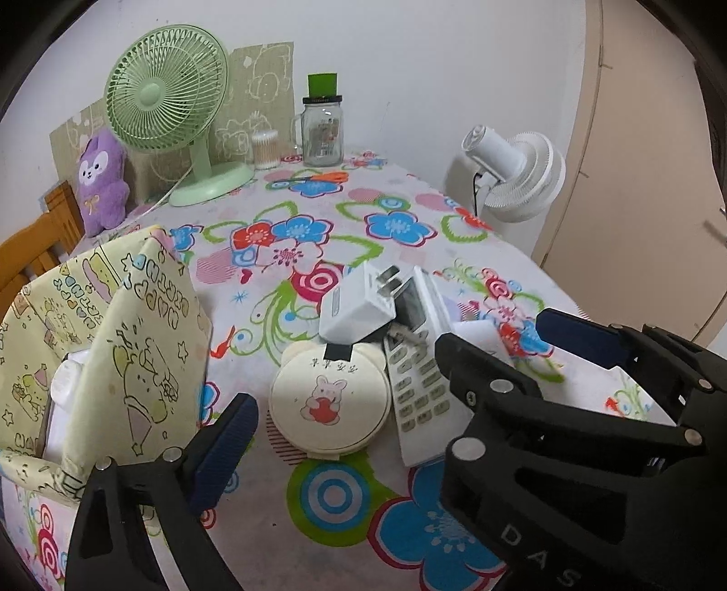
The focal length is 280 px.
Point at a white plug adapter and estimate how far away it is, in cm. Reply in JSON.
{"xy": [359, 304], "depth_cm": 16.6}
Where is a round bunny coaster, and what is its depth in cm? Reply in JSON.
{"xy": [329, 407], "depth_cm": 15.6}
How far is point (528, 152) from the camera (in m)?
0.546
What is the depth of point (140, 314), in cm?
10.0
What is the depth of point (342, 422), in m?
0.150
